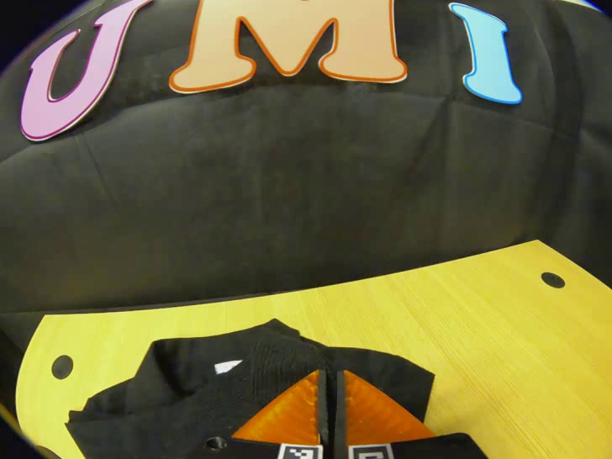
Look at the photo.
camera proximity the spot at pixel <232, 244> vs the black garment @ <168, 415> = the black garment @ <168, 415>
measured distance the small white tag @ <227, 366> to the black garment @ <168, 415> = 10 cm
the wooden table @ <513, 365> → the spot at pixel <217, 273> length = 44 cm
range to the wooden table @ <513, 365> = 20 cm
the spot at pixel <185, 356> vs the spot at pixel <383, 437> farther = the spot at pixel <185, 356>
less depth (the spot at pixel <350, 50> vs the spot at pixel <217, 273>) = the spot at pixel <350, 50>
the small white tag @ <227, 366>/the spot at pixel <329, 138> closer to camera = the small white tag @ <227, 366>
